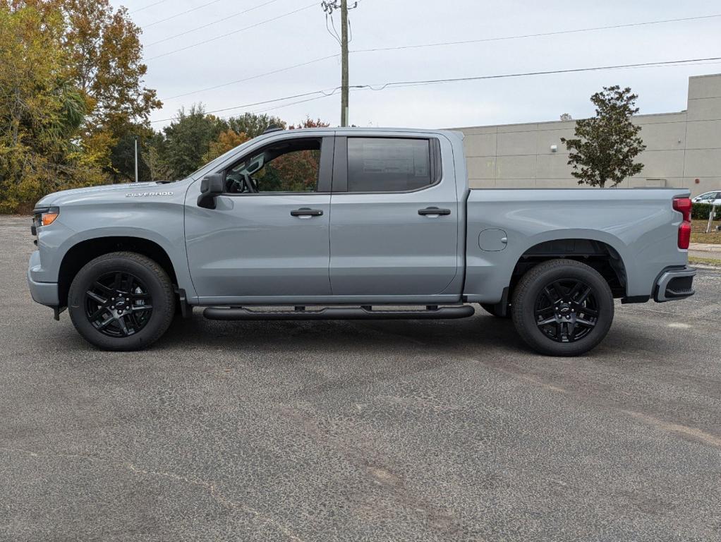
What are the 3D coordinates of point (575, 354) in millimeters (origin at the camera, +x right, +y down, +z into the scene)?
(1934, 753, 6332)

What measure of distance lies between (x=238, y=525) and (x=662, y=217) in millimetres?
4727

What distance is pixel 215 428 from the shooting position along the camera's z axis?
445 centimetres

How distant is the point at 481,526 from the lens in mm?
3201

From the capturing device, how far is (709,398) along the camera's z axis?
17.0 feet

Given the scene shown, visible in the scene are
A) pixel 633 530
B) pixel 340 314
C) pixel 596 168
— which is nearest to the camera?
pixel 633 530

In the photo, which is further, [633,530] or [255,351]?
[255,351]

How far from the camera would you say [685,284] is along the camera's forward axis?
6340mm

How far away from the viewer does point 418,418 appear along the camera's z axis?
4.64 metres

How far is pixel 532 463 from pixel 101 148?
49639 mm

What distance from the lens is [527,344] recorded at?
659 cm

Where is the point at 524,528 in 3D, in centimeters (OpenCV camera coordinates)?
(74, 116, 317)

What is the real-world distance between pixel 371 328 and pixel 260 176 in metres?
2.10

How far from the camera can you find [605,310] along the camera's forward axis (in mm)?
6230

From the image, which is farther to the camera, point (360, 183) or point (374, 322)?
point (374, 322)

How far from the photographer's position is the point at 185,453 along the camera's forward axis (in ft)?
13.2

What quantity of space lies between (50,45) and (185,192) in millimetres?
33227

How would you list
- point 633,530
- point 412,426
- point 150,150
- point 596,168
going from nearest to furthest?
point 633,530, point 412,426, point 596,168, point 150,150

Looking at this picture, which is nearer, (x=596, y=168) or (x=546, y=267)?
(x=546, y=267)

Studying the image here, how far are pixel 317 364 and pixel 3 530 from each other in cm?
319

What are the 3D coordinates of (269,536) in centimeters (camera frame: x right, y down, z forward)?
(-40, 116, 308)

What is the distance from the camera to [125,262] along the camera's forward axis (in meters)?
6.21

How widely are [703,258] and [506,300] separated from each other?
456 inches
